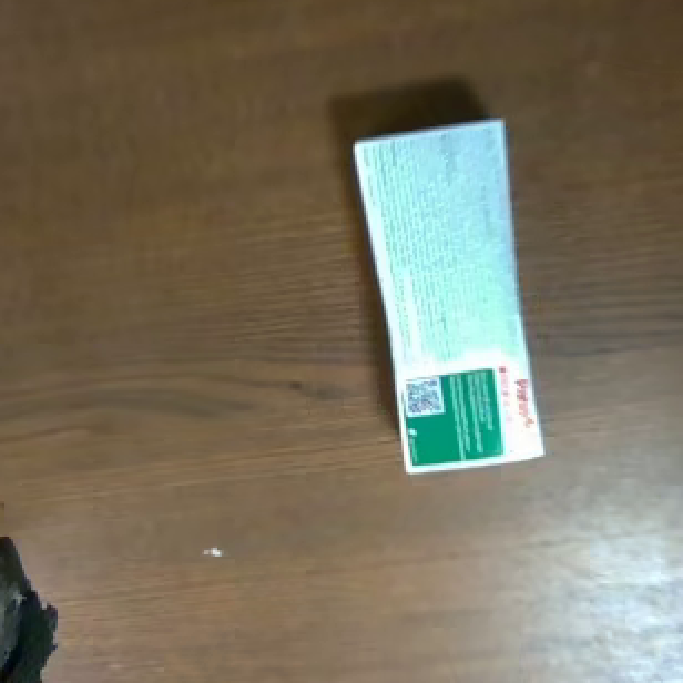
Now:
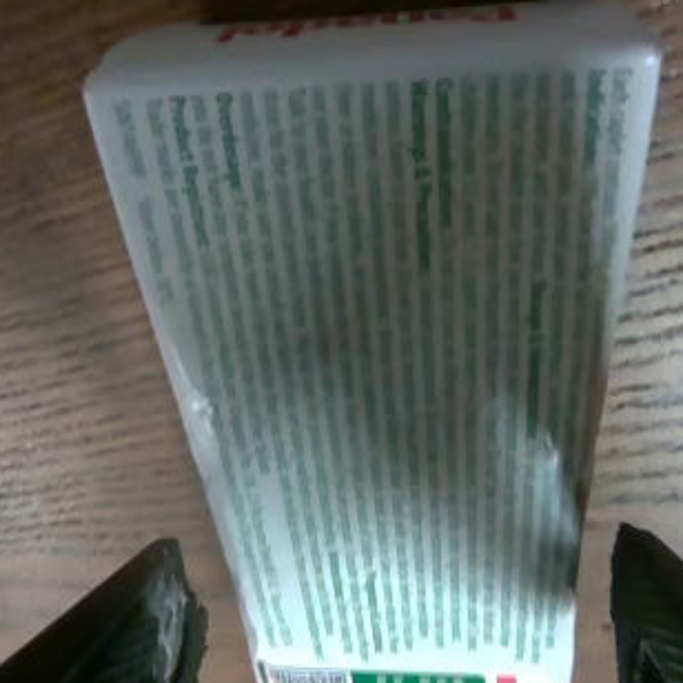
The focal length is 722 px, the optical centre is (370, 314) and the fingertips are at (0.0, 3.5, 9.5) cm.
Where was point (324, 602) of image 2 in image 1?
[426, 332]
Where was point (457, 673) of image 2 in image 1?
[482, 368]
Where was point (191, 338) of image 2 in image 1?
[380, 217]
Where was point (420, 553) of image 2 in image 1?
[461, 300]
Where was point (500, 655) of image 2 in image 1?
[498, 352]
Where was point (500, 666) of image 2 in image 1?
[499, 360]
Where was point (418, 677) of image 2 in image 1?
[466, 374]
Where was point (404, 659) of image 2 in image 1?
[460, 363]
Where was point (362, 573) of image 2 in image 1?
[440, 312]
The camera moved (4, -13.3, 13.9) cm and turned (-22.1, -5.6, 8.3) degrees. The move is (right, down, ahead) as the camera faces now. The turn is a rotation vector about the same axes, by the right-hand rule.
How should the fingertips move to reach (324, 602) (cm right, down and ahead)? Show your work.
In image 1: (426, 332)
Lens distortion: small
Corrected for the turn = (426, 332) rotated by (22.1, 5.6, -8.3) degrees = (486, 26)
Shift in y = 26 - 602 = -576 px
Pixels from centre = 26 - 314 = -288 px
Depth = (focal length × move down - pixels from centre × move ahead) / shift = (722 × (-13.3) - (-288) × 13.9) / (-576) = (-9602.6 - (-4003.2)) / (-576) = -5599.4 / (-576) = 9.7 cm
Right of the camera = (x - centre x) × depth / focal length = (324 - 370) × 9.7 / 722 = -0.6 cm
Down from the camera = (y - centre y) × depth / focal length = (602 - 314) × 9.7 / 722 = 3.9 cm
Offset = (right, down, depth) - fingertips = (-0.6, 3.9, 9.7) - (0.0, 3.5, 9.5) = (-0.6, 0.4, 0.2) cm
Would closing now pinch that exact spot? yes
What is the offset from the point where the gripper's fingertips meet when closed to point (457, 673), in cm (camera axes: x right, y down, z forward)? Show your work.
In image 1: (482, 368)
Lens distortion: small
Corrected for the turn = (482, 368) rotated by (22.1, 5.6, -8.3) degrees = (550, 57)
Shift in y = 57 - 673 = -616 px
Pixels from centre = 57 - 314 = -257 px
Depth = (focal length × move down - pixels from centre × move ahead) / shift = (722 × (-13.3) - (-257) × 13.9) / (-616) = (-9602.6 - (-3572.3)) / (-616) = -6030.3 / (-616) = 9.8 cm
Right of the camera = (x - centre x) × depth / focal length = (457 - 370) × 9.8 / 722 = 1.2 cm
Down from the camera = (y - centre y) × depth / focal length = (673 - 314) × 9.8 / 722 = 4.9 cm
Offset = (right, down, depth) - fingertips = (1.2, 4.9, 9.8) - (0.0, 3.5, 9.5) = (1.2, 1.4, 0.3) cm
Would closing now pinch that exact spot? maybe
